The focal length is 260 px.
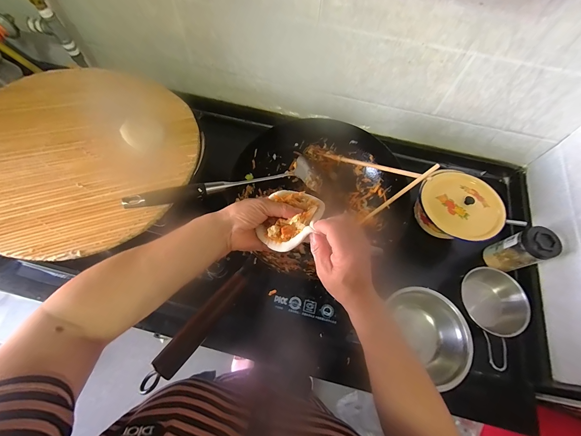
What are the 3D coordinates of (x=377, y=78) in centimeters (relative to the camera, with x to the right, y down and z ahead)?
(18.9, -30.2, 57.2)

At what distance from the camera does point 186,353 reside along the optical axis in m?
0.335

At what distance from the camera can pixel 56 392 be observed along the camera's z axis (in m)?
0.207

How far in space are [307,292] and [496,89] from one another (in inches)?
21.96

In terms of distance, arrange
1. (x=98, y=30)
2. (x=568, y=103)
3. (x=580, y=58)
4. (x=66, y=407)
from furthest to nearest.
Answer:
(x=98, y=30), (x=568, y=103), (x=580, y=58), (x=66, y=407)

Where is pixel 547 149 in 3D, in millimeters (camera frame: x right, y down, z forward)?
(604, -161, 621)

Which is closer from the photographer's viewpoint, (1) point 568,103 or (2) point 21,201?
(2) point 21,201

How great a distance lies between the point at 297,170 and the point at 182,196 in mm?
214

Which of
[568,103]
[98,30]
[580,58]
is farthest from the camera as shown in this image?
[98,30]

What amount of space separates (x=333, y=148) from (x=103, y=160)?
17.70 inches

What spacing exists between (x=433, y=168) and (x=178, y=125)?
19.16 inches

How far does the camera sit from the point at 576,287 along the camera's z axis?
484 millimetres

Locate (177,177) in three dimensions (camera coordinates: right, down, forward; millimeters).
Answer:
(-210, -76, 491)

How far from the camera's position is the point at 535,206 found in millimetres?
609

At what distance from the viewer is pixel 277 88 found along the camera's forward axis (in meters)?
0.644

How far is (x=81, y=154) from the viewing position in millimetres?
490

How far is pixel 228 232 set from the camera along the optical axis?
1.096 feet

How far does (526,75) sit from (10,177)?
0.951 metres

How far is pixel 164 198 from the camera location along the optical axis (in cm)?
40.8

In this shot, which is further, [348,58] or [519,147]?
[519,147]

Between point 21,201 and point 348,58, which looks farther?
point 348,58

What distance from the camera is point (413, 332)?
0.551m

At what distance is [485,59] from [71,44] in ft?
2.882
